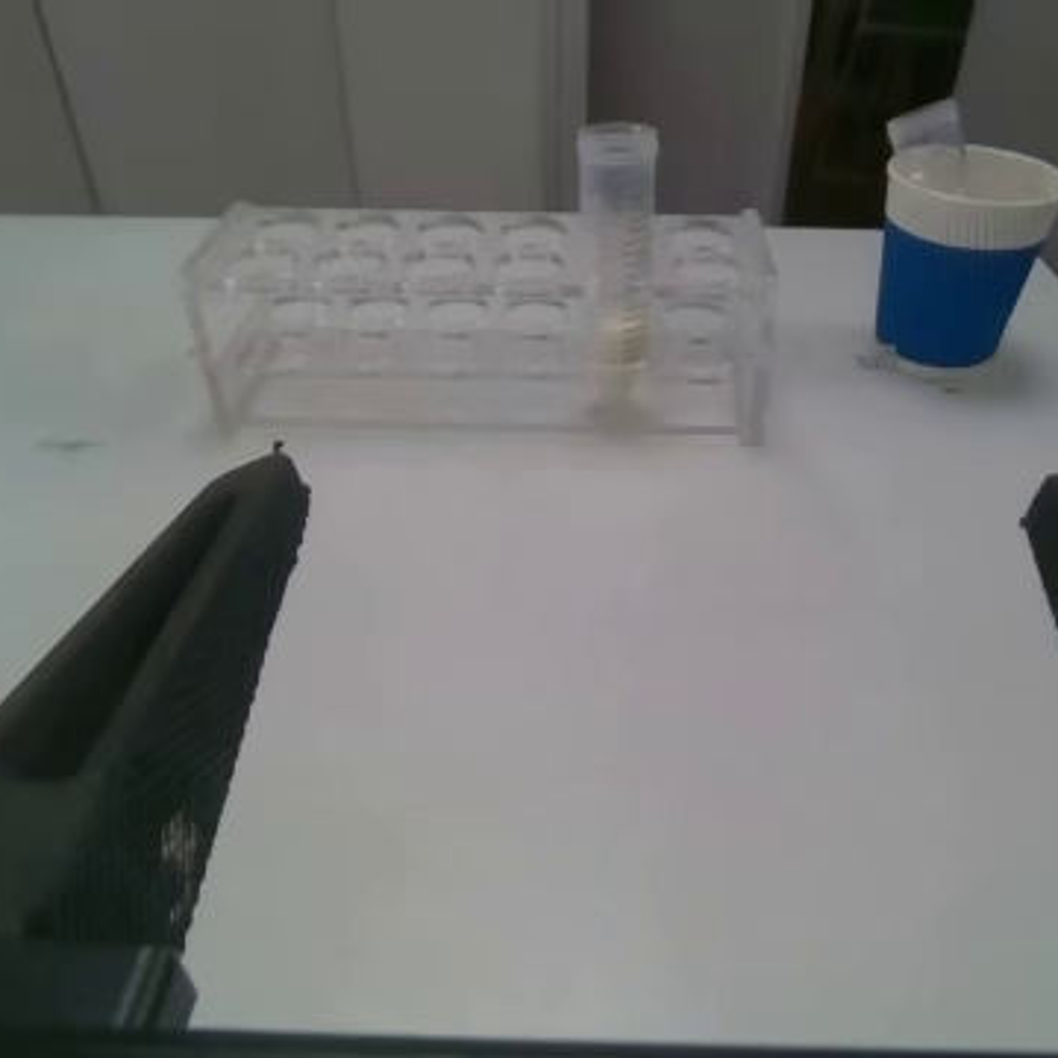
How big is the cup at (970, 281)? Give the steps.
Physical size ≈ 10.0 cm
Opposite edges: (963, 368), (981, 149)
Size in pixels = √((981 - 963)² + (368 - 149)²) = 220 px
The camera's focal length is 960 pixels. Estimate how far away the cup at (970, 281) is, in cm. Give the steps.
Depth = focal length · physical size / size in pixels = 960 · 10.0 / 220 = 43.6 cm
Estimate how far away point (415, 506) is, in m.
0.378
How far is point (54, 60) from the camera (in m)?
1.283
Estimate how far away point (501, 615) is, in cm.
33.1
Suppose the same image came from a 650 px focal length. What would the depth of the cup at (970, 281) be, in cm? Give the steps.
Depth = focal length · physical size / size in pixels = 650 · 10.0 / 220 = 29.5 cm
